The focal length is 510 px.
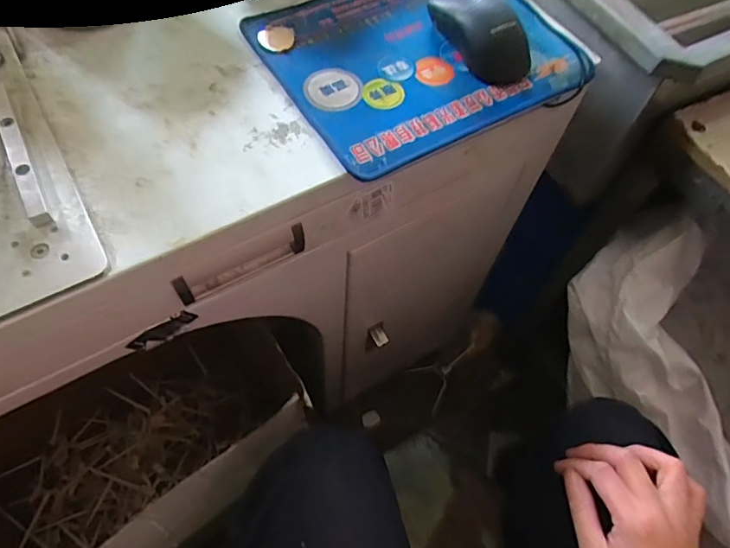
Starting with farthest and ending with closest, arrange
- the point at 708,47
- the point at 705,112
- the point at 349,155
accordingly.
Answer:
1. the point at 705,112
2. the point at 708,47
3. the point at 349,155

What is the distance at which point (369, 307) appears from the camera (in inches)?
25.49

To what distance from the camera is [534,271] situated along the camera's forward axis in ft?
2.889

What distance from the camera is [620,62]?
50.7 cm

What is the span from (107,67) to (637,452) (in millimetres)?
554

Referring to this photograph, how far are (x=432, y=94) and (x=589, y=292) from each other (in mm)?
380

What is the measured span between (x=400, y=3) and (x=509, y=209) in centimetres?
27.7

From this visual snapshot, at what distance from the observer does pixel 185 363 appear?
2.811 ft

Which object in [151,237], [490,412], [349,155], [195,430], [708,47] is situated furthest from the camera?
[490,412]

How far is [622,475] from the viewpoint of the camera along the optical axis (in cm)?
41.2

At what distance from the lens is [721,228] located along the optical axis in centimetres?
53.7

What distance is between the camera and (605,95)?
54.7 cm

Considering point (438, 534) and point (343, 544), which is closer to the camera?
point (343, 544)

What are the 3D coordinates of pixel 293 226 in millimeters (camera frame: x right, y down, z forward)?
(-57, -38, 405)

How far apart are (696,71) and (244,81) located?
15.74 inches

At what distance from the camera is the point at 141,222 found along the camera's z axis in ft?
1.164

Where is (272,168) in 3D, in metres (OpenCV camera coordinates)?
(-0.071, -0.080, 0.387)

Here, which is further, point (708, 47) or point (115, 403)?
point (115, 403)

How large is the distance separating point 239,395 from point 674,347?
0.651 m

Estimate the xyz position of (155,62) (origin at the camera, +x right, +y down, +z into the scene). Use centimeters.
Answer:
(-17.9, -18.0, 43.5)

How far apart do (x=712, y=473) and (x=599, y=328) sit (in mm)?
194

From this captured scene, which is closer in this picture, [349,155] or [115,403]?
[349,155]

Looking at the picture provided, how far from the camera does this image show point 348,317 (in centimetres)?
63.1
